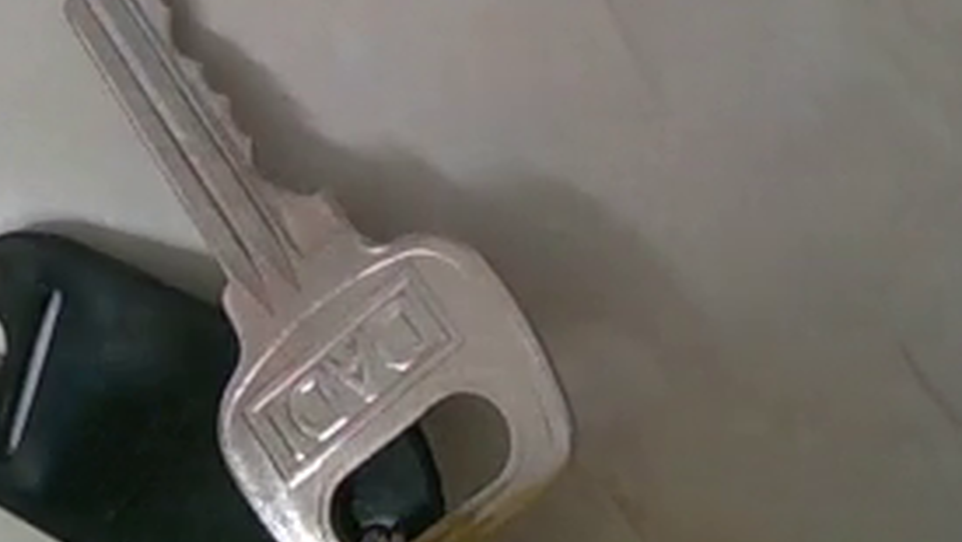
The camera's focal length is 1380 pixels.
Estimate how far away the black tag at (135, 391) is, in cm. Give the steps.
Real size ≈ 2.2 cm
Edges: (55, 537), (187, 299)
Apparent size = sqrt((187 - 55)^2 + (537 - 299)^2) = 272 px
Distance from the camera = focal length * real size / apparent size = 1380 * 2.2 / 272 = 11.2 cm
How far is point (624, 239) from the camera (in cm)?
9.8
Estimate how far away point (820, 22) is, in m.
0.09
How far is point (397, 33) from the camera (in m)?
0.10
